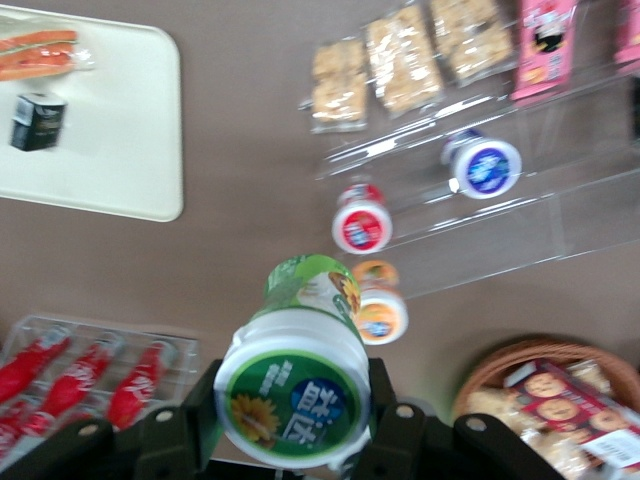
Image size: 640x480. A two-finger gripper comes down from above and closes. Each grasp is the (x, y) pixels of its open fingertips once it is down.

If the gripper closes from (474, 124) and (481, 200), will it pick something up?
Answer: Yes

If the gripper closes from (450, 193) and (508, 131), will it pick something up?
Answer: Yes

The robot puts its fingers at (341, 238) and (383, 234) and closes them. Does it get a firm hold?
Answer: No

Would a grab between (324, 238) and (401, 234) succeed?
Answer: Yes

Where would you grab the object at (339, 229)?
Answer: [[325, 220], [399, 220]]

